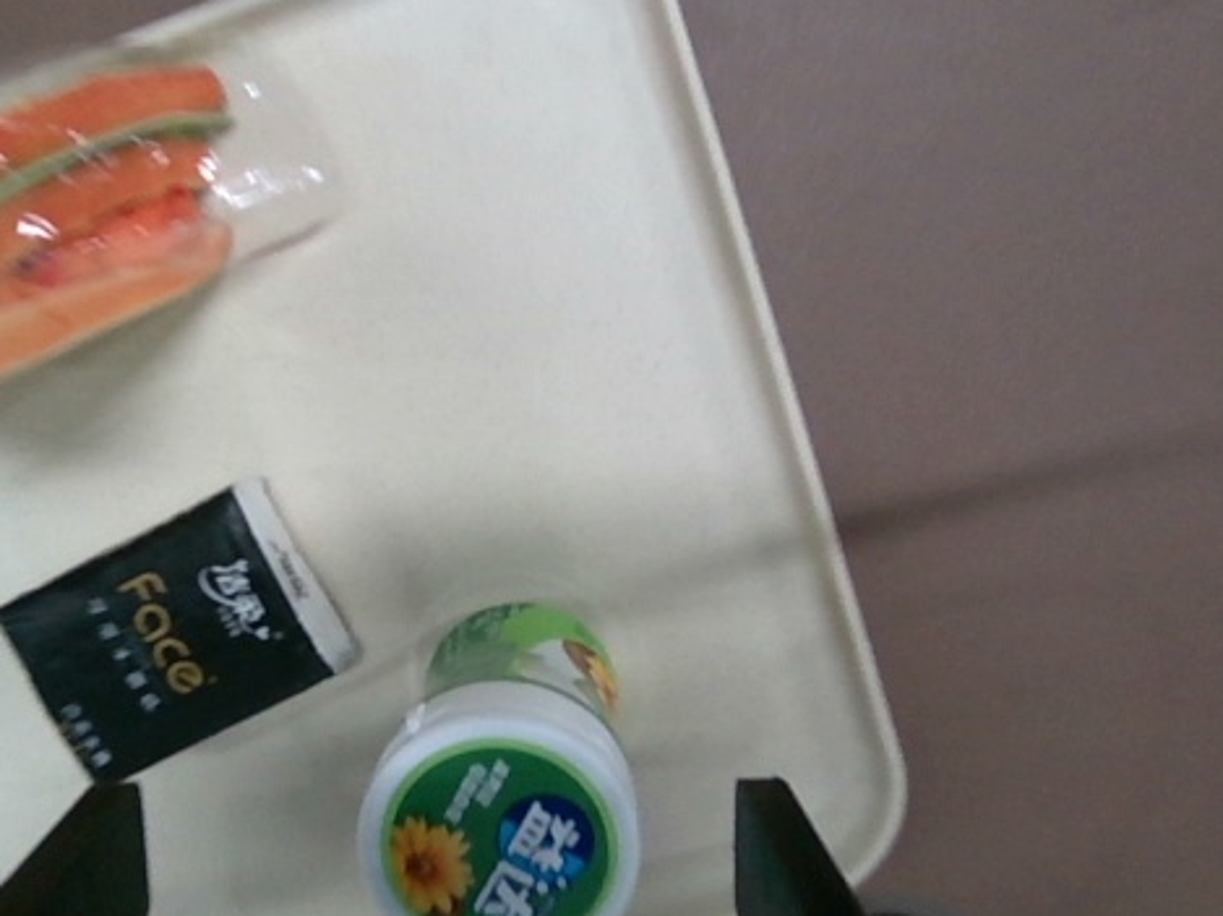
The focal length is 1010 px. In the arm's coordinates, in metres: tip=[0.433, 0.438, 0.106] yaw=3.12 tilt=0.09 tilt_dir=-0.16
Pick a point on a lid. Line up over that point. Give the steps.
Lid: pixel (496, 833)
Spot straight below the gripper: (476, 712)
Error right in the picture ≈ 0.003 m
Error up in the picture ≈ -0.022 m
Picture right, in the arm's axes = (cos(yaw), sin(yaw)) = (cos(3.12), sin(3.12)) = (-1.000, 0.022)
Picture up, in the arm's axes = (-sin(yaw), cos(yaw)) = (-0.022, -1.000)
Move = error right * picture right + error up * picture up = 0.003 * (-1.000, 0.022) + (-0.022) * (-0.022, -1.000) = (-0.003, 0.022) m
Target = tip + move = (0.433, 0.438) + (-0.003, 0.022) = (0.430, 0.460) m
Length of the move = sqrt((-0.003)^2 + 0.022^2) = 0.022 m
Lined up before moving (within 0.02 m)? 0.022 >= 0.02, so no
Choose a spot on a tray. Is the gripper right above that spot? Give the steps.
Tray: pixel (496, 390)
Spot straight below the gripper: (476, 712)
Error right in the picture ≈ -0.005 m
Error up in the picture ≈ 0.055 m
Picture right, in the arm's axes = (cos(yaw), sin(yaw)) = (cos(3.12), sin(3.12)) = (-1.000, 0.022)
Picture up, in the arm's axes = (-sin(yaw), cos(yaw)) = (-0.022, -1.000)
Move = error right * picture right + error up * picture up = -0.005 * (-1.000, 0.022) + 0.055 * (-0.022, -1.000) = (0.004, -0.055) m
Target = tip + move = (0.433, 0.438) + (0.004, -0.055) = (0.437, 0.383) m
Length of the move = sqrt(0.004^2 + (-0.055)^2) = 0.055 m
Lined up (within 0.02 m)? 0.055 >= 0.02, so no
